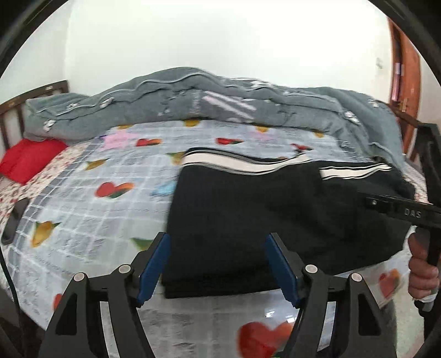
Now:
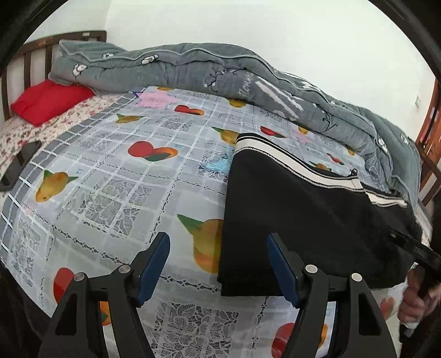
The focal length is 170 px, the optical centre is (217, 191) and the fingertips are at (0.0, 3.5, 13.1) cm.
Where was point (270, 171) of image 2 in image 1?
[208, 178]
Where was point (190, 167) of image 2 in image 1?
[144, 196]
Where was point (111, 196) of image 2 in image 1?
[84, 233]
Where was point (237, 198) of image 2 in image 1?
[179, 213]
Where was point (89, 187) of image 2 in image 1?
[69, 229]
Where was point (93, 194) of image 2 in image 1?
[71, 233]
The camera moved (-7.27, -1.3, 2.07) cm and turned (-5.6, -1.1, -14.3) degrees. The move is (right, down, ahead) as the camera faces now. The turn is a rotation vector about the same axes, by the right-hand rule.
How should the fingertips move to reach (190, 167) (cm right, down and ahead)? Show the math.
Match in image 1: (144, 196)
Lens distortion: too large to triangulate
Estimated depth ≈ 24.0 cm
Right of the camera = (x - centre x) × depth / focal length = (190 - 217) × 24.0 / 170 = -3.8 cm
Down from the camera = (y - centre y) × depth / focal length = (167 - 191) × 24.0 / 170 = -3.4 cm
From the fingertips = (right, down, depth) - fingertips = (-3.8, -3.4, 24.0) - (0.0, 3.5, 13.1) = (-3.8, -6.9, 10.9) cm
Between the fingers? no
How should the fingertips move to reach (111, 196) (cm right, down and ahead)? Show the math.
Match in image 1: (84, 233)
Lens distortion: too large to triangulate
Estimated depth ≈ 17.3 cm
Right of the camera ≈ -12.6 cm
Down from the camera ≈ 0.6 cm
From the fingertips = (right, down, depth) - fingertips = (-12.6, 0.6, 17.3) - (0.0, 3.5, 13.1) = (-12.6, -2.9, 4.2) cm
Between the fingers? no
